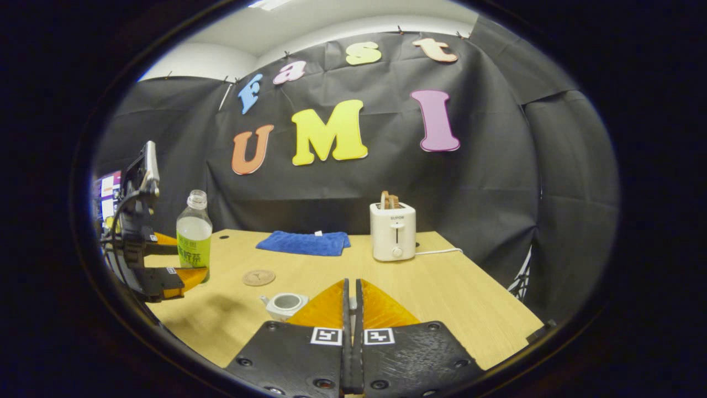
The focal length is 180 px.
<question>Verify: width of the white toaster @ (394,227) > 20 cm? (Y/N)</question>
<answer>N</answer>
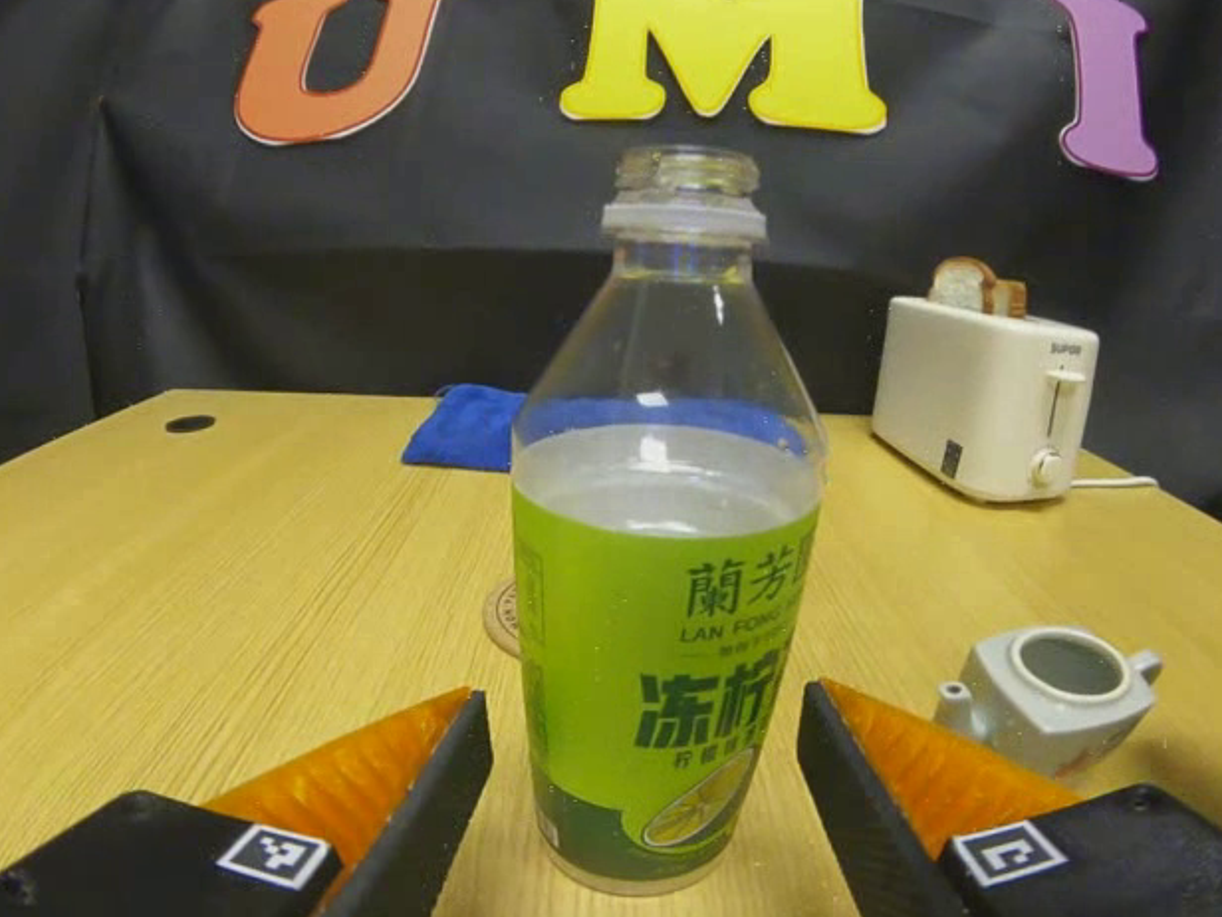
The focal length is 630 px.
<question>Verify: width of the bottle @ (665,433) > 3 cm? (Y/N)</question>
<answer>Y</answer>
